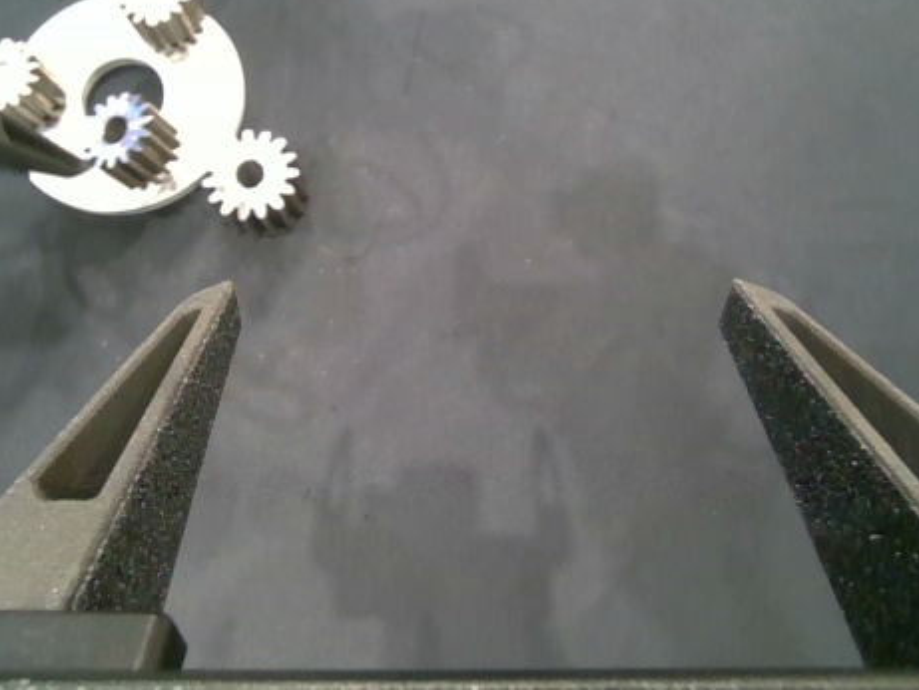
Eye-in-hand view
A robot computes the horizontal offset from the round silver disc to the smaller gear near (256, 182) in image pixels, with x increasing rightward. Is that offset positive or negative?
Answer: Positive.
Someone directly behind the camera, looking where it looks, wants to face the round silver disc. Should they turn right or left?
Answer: Left.
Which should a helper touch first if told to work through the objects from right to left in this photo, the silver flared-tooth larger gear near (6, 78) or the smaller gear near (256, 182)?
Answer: The smaller gear.
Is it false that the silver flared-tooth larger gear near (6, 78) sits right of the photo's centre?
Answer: Yes.
